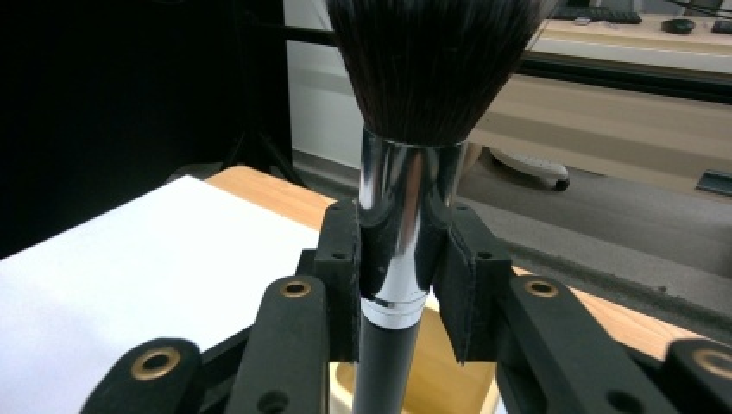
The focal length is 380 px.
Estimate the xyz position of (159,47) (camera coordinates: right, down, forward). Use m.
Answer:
(-0.629, -0.488, 1.140)

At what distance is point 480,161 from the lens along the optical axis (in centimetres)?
200.4

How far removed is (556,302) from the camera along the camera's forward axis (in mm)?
66

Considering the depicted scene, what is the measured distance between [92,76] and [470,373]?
3.980ft

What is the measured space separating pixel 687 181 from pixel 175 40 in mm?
1626

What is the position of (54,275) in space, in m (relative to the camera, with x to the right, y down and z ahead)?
(-0.338, 0.075, 0.405)

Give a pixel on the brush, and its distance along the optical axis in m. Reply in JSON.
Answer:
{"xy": [406, 207], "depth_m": 0.080}

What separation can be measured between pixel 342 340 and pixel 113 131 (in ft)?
4.26

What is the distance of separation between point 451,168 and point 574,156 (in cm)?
138.7

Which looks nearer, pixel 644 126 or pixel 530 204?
pixel 644 126

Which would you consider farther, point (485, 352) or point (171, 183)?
point (171, 183)

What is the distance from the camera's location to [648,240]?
1451mm

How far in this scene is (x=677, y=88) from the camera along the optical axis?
77.5 cm

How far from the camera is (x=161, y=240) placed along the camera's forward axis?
1.494 ft

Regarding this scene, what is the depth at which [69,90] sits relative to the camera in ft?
3.22

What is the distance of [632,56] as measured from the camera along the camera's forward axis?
100.8 cm

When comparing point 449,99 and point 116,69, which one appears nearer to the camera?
point 449,99

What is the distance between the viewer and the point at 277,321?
61 millimetres
